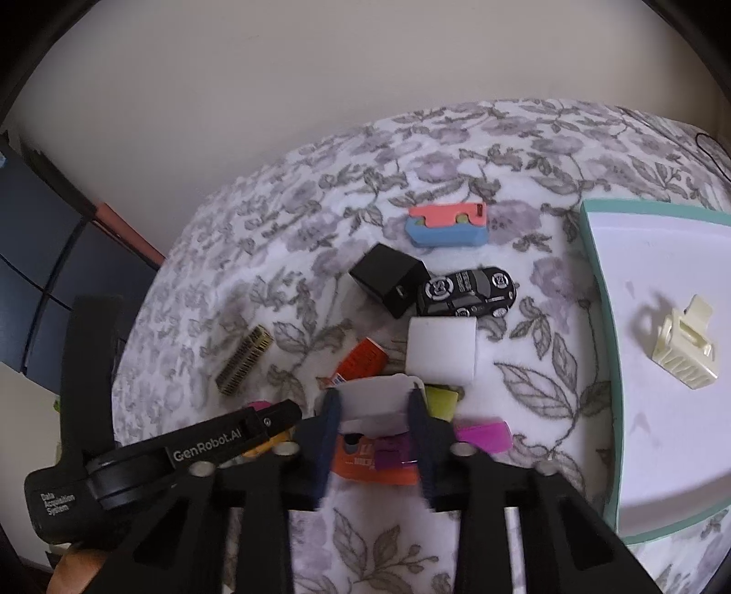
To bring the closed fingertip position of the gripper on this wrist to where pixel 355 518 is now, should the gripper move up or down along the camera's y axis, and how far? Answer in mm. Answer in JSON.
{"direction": "down", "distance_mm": 99}

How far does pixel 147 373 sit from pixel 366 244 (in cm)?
45.9

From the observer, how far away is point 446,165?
0.904ft

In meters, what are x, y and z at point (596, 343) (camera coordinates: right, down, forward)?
(0.151, 0.014, 0.143)

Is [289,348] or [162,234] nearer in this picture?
[289,348]

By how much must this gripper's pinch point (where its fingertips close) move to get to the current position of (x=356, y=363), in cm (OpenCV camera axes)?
(-1.1, -0.7, 6.7)

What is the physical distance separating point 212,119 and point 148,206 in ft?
2.292

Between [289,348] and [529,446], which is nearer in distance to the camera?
[529,446]

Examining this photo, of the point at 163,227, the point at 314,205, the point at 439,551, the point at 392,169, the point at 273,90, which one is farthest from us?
the point at 163,227

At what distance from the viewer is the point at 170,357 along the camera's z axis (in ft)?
1.197

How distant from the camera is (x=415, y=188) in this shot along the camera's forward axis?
27.8 centimetres

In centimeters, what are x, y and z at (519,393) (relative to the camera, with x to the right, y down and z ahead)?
(9.4, 4.5, 15.6)

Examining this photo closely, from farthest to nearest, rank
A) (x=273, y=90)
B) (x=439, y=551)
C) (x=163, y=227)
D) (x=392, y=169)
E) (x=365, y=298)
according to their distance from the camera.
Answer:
(x=163, y=227) > (x=273, y=90) > (x=392, y=169) > (x=365, y=298) > (x=439, y=551)

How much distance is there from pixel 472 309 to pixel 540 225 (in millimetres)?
106

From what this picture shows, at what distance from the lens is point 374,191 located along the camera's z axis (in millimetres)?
307

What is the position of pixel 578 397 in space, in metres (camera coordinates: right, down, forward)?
(0.130, 0.047, 0.136)

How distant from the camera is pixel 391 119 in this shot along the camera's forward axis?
39.3 cm

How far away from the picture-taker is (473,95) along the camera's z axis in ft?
1.057

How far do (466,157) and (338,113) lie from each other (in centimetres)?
32.0

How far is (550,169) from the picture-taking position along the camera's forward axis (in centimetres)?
21.2

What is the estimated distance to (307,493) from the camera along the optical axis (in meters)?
0.065

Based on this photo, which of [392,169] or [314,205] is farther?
[314,205]

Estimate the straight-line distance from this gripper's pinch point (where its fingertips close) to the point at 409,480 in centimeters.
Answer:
6.3

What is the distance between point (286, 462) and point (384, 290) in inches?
5.70

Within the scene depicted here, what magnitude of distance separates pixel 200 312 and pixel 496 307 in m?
0.392

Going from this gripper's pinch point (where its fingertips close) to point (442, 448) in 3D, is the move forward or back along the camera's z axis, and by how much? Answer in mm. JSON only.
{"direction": "back", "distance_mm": 49}

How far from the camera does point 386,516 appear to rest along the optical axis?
15.4cm
